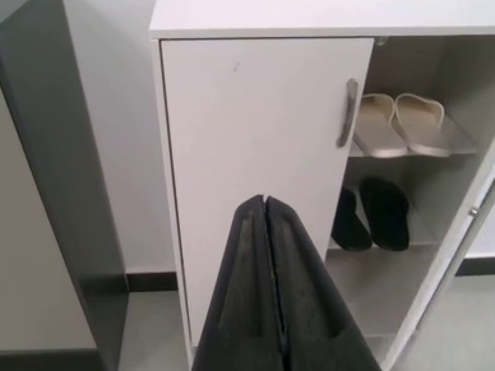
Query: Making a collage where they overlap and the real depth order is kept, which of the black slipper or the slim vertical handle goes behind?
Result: The black slipper
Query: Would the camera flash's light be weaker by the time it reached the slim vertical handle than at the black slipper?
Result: No
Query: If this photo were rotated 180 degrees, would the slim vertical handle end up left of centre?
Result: Yes
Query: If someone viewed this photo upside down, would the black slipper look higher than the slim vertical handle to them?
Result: Yes
